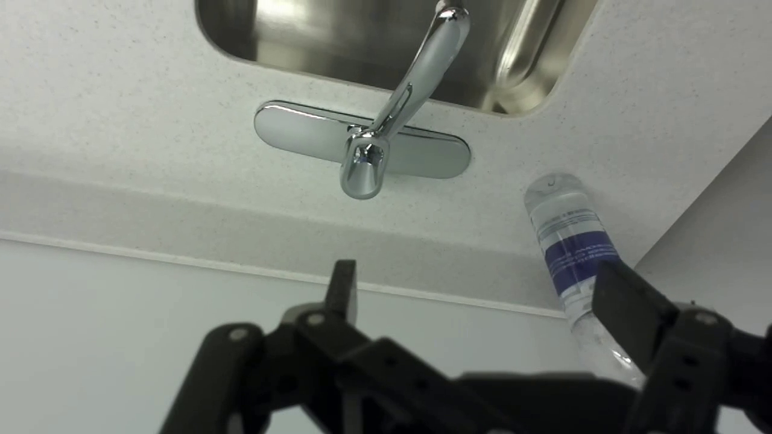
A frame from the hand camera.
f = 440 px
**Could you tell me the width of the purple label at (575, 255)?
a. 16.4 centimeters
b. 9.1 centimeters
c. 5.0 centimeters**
c

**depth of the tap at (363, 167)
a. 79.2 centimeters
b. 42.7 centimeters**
b

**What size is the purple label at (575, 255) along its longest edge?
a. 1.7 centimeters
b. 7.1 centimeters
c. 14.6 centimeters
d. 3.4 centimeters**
b

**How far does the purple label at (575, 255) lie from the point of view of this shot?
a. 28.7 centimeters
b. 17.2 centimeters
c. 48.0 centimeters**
c

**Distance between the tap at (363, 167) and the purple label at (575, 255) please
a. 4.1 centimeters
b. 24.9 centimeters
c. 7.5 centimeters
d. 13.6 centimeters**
b

